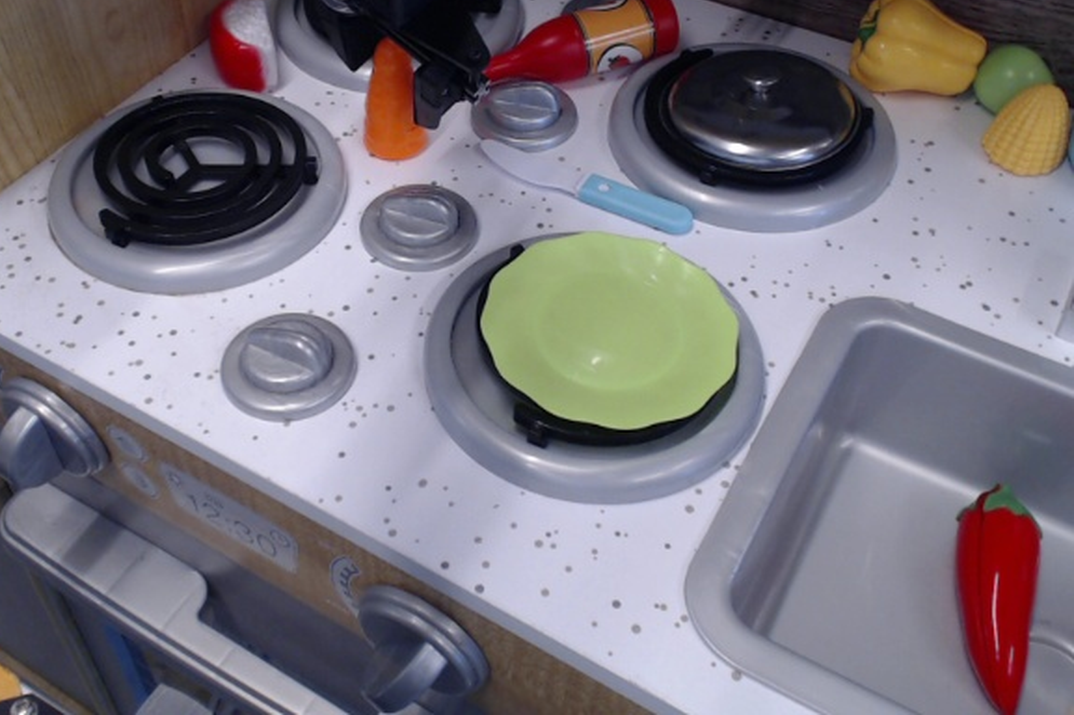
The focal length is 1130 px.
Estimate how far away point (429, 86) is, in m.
0.478
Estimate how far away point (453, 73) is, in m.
0.474
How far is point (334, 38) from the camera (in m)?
0.517
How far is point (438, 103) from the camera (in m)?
0.486
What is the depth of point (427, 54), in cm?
48.1
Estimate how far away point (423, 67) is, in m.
0.478
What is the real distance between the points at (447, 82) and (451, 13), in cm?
2.8
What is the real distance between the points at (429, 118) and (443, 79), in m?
0.036
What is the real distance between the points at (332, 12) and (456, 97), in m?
0.069
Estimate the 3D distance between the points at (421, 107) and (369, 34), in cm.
5.7
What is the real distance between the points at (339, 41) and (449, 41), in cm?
7.6
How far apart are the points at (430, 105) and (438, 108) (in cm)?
0.4
